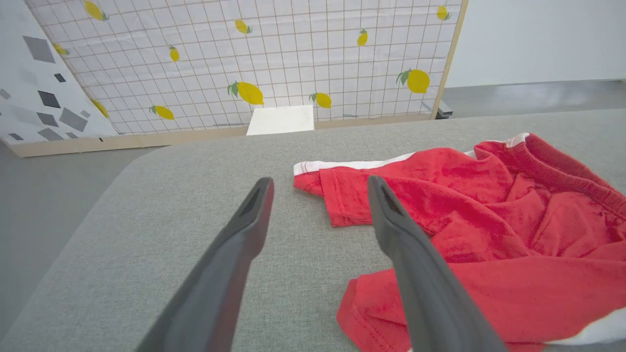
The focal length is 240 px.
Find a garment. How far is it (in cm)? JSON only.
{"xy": [520, 215], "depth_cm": 21.6}
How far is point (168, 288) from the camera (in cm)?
21.7
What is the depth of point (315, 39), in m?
0.729
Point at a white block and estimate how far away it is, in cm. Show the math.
Location: (290, 119)
Endpoints: (250, 121), (313, 118)
Size in the image = sqrt((313 - 250)^2 + (121 - 118)^2) = 63 px
Physical size: about 21.9 cm
Distance = focal length * physical size / size in the image = 240 * 21.9 / 63 = 83.4 cm
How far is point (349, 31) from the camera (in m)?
0.715
